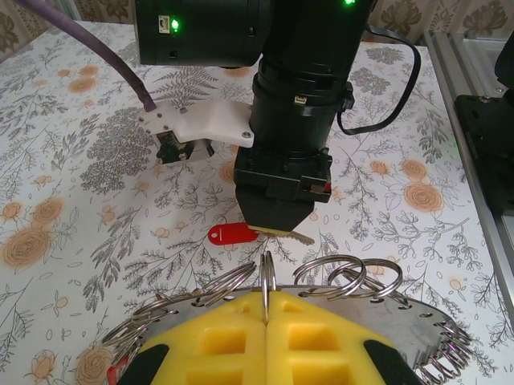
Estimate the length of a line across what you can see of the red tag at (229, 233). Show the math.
Real size ≈ 4.5 cm
Edge pixels: (208, 236), (254, 231)
Size in pixels = √((254 − 208)² + (236 − 231)²) = 46 px
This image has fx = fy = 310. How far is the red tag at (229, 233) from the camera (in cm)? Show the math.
Distance = focal length × real size / size in pixels = 310 × 4.5 / 46 = 30.3 cm
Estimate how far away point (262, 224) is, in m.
0.249
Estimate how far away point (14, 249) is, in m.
0.295
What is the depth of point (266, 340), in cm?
6.5
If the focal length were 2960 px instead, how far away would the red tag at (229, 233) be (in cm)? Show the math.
Distance = focal length × real size / size in pixels = 2960 × 4.5 / 46 = 289.6 cm
